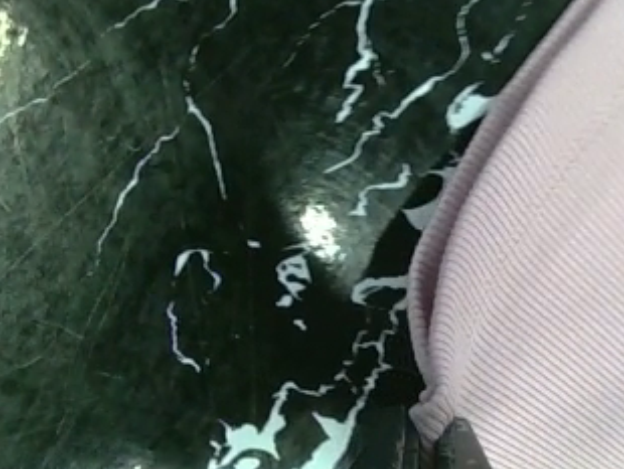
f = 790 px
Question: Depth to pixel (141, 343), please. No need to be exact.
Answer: I'd estimate 14 centimetres.

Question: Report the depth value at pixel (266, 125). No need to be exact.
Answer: 14 centimetres.

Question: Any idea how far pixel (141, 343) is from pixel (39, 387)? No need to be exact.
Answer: Roughly 2 centimetres.

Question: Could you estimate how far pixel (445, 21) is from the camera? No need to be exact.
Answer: The camera is 14 centimetres from pixel (445, 21).

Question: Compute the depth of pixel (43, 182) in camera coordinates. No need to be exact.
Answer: It's 14 centimetres away.

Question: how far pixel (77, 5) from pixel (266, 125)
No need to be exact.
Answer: It comes to 3 centimetres.

